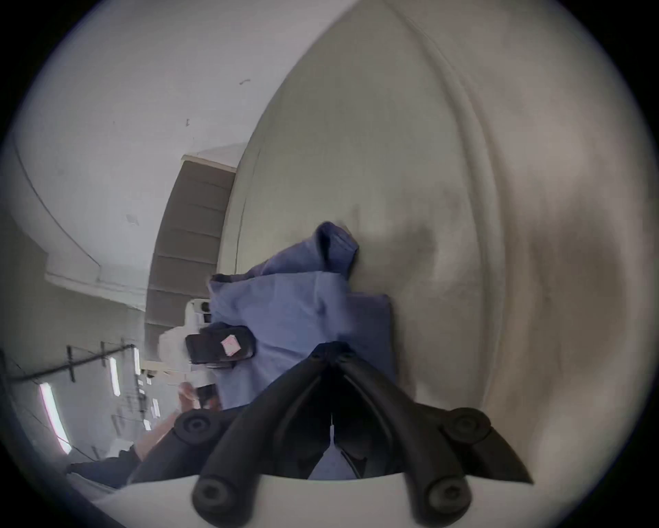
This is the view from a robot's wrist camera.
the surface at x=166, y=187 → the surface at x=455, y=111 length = 69.8 inches
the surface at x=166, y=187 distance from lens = 43.4 inches
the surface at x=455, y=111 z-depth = 2.9 inches
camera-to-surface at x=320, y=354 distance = 3.6 inches
